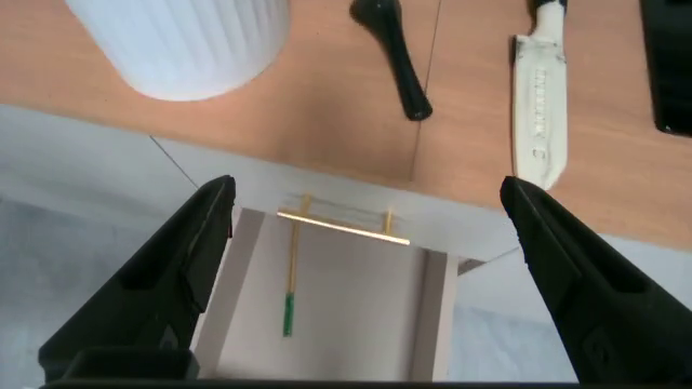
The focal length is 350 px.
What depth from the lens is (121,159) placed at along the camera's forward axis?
0.408 metres

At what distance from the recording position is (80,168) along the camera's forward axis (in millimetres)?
467

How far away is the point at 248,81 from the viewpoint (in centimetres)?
30.2

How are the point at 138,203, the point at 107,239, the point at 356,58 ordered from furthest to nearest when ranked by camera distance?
the point at 107,239, the point at 138,203, the point at 356,58

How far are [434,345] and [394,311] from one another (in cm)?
13.2

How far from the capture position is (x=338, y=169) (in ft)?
0.985

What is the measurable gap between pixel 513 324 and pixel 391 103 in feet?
2.991

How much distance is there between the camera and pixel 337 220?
42.8 centimetres

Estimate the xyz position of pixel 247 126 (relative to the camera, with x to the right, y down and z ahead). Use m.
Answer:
(-0.083, -0.058, 0.306)

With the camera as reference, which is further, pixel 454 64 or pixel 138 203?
pixel 138 203

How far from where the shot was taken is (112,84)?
31.5 centimetres

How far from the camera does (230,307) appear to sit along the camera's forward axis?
596mm

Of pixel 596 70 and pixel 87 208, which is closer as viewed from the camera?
pixel 596 70

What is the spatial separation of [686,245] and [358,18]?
0.360 m

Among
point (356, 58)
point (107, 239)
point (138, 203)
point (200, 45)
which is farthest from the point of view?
point (107, 239)

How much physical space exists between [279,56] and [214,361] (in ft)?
1.614

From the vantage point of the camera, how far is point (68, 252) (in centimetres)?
103.1

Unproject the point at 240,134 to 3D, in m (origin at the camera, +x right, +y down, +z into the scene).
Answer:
(-0.088, -0.051, 0.303)

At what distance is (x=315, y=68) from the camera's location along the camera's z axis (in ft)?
1.113

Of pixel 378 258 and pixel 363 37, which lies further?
pixel 378 258

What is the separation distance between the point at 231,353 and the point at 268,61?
19.84 inches

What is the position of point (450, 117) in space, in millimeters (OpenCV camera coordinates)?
(99, -72, 329)

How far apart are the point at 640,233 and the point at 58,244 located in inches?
52.15
